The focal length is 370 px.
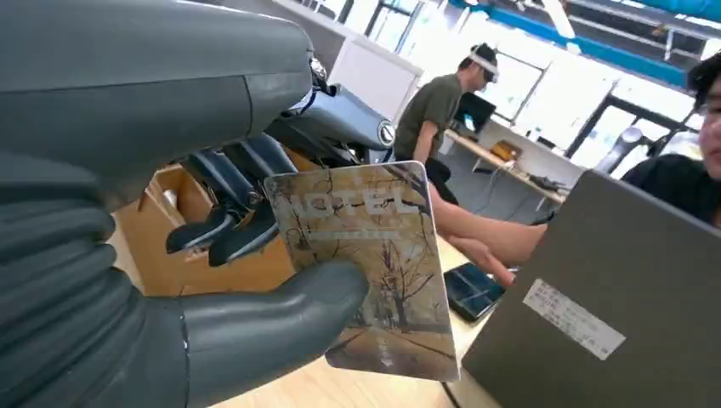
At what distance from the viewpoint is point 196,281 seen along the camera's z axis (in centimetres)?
27.5

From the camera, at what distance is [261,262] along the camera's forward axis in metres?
0.305
